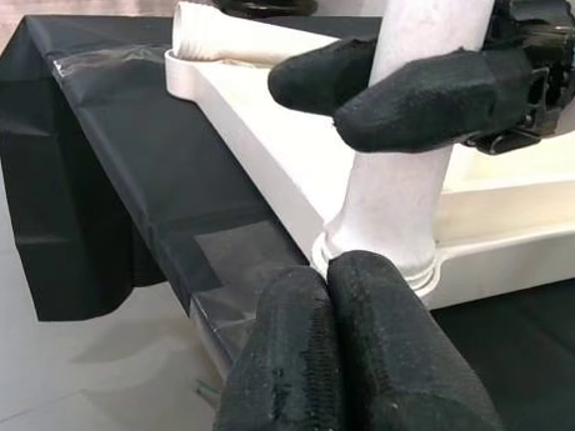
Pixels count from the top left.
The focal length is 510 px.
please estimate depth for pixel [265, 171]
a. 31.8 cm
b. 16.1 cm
a. 31.8 cm
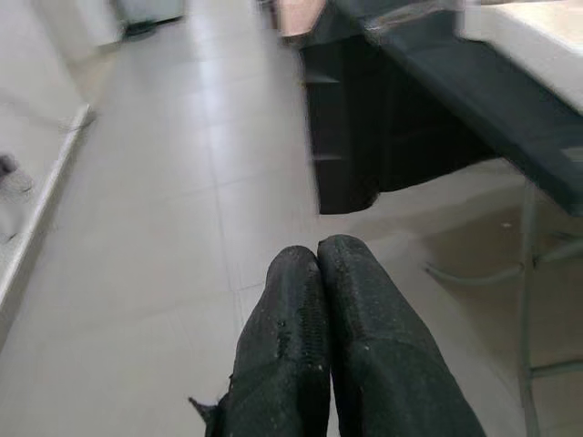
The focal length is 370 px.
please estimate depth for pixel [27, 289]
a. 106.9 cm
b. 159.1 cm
a. 106.9 cm
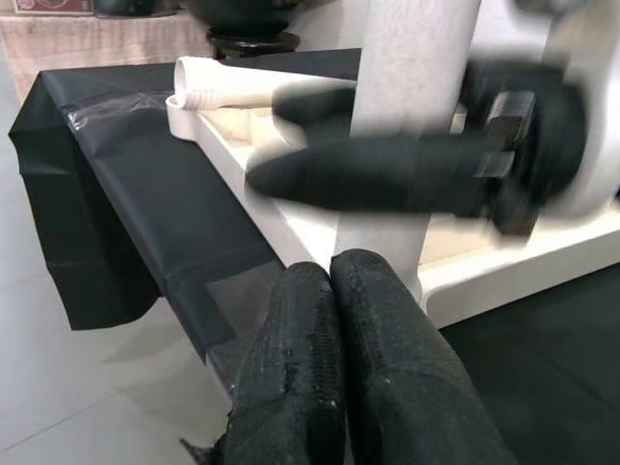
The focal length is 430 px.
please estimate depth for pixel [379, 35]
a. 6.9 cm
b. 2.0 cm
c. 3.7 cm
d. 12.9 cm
d. 12.9 cm
